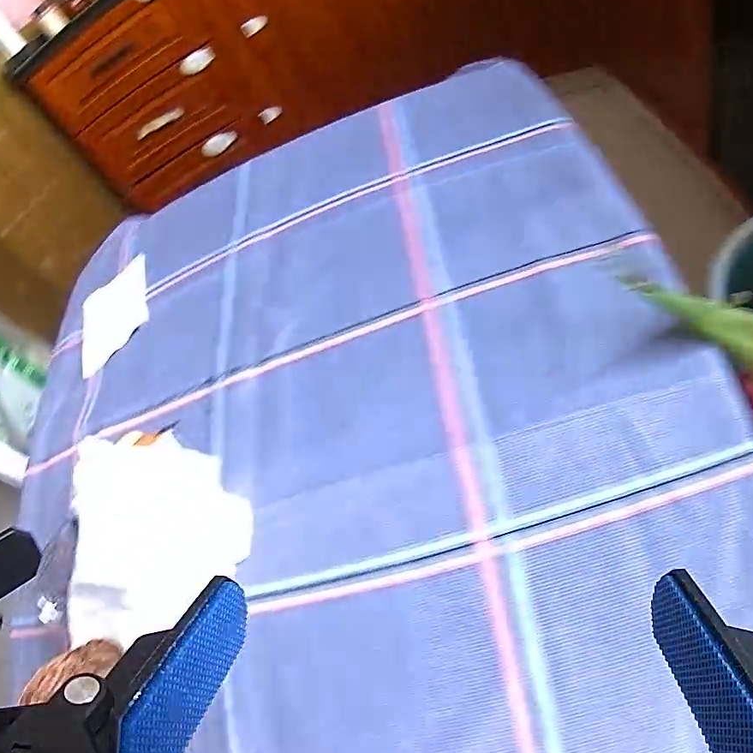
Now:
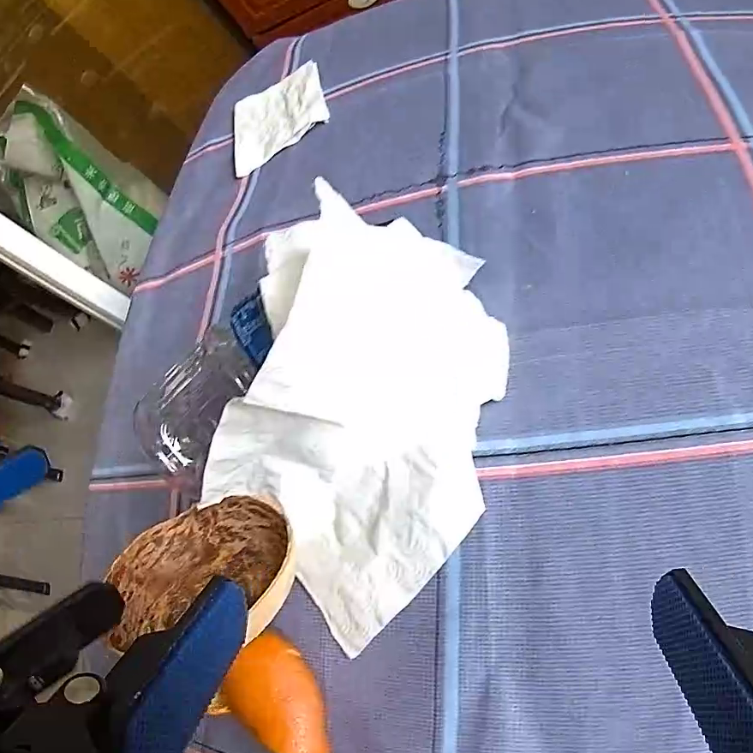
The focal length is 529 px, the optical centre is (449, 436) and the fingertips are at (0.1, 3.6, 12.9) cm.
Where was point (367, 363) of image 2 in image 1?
[151, 546]
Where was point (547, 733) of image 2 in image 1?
out of view
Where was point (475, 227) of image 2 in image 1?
[230, 421]
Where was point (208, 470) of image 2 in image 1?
[72, 625]
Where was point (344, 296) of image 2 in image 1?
[124, 507]
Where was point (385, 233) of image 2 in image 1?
[148, 455]
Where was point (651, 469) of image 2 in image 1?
[338, 602]
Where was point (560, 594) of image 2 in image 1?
[291, 696]
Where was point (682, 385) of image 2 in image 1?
[361, 534]
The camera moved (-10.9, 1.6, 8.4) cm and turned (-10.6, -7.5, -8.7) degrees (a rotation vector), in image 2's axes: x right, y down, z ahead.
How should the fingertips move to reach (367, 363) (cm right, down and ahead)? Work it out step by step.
In image 1: (151, 546)
Lens distortion: too large to triangulate
Depth by eye ≈ 21.5 cm
Right of the camera = (x - centre x) * depth / focal length = (367 - 449) * 21.5 / 529 = -3.3 cm
Down from the camera = (y - centre y) * depth / focal length = (363 - 436) * 21.5 / 529 = -3.0 cm
From the fingertips = (right, down, depth) - fingertips = (-3.3, -3.0, 21.5) - (0.1, 3.6, 12.9) = (-3.4, -6.6, 8.6) cm
Between the fingers? no
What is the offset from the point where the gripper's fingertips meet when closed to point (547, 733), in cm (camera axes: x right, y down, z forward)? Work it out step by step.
In image 1: out of view, so can't triangulate
Depth by eye ≈ 17.6 cm
Right of the camera ≈ 3.7 cm
Down from the camera ≈ 11.4 cm
From the fingertips = (right, down, depth) - fingertips = (3.7, 11.4, 17.6) - (0.1, 3.6, 12.9) = (3.6, 7.8, 4.7) cm
Between the fingers? no
